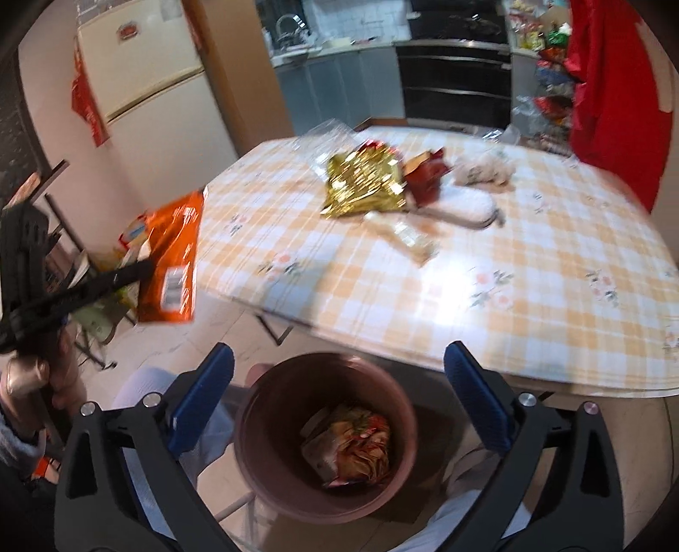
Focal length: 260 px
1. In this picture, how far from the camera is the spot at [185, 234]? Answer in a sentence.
I'd estimate 19.5 cm.
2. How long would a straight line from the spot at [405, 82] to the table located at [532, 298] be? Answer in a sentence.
I'd say 212.0 cm.
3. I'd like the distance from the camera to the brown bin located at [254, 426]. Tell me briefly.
35.2 cm.
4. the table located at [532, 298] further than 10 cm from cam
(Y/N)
Y
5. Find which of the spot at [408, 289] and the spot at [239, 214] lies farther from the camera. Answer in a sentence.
The spot at [239, 214] lies farther out.
